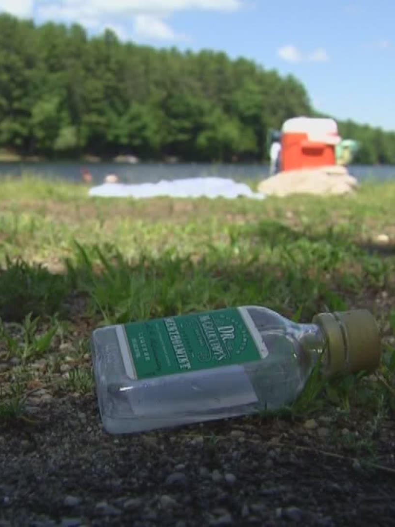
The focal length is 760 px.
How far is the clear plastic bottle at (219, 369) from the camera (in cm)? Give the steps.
Endpoints: (93, 382), (381, 338)
Physical span ≈ 10.4 cm
Span in pixels = √((381 - 93)² + (382 - 338)²) = 291 px
Depth = focal length × physical span / span in pixels = 760 × 10.4 / 291 = 27.2 cm
